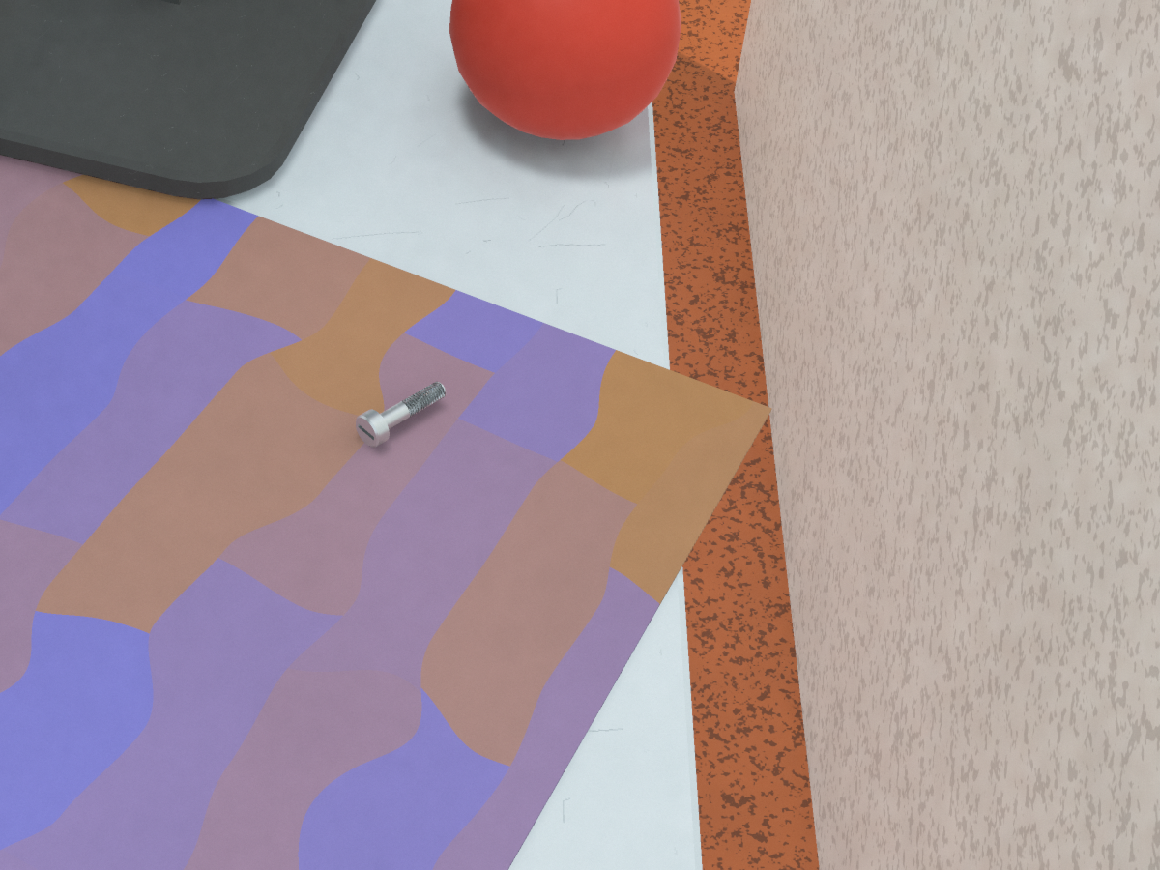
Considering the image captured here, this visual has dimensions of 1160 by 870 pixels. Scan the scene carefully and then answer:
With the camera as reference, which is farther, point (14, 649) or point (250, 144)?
point (250, 144)

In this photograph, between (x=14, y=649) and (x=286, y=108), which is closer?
(x=14, y=649)

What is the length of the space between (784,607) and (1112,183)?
72.7cm

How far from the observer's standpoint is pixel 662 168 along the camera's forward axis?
78.97 inches

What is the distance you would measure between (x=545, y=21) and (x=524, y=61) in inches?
0.54

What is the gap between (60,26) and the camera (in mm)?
708

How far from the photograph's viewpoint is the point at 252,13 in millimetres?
724

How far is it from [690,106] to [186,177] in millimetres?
1449

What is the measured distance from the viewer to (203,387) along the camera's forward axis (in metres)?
0.61

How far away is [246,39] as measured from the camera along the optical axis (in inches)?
28.10

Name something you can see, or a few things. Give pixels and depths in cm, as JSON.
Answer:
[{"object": "bolt", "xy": [381, 422], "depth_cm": 59.8}]

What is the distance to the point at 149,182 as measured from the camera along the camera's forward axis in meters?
0.67

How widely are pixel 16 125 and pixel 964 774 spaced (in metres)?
0.65

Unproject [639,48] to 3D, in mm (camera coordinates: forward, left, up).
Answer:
(674, -18, 115)

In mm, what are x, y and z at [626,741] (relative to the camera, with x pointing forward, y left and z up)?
(543, -11, -74)

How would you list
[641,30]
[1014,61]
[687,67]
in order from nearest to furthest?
[641,30]
[1014,61]
[687,67]

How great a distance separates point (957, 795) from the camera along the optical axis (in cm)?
114.8

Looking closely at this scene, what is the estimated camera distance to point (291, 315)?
63.8 cm
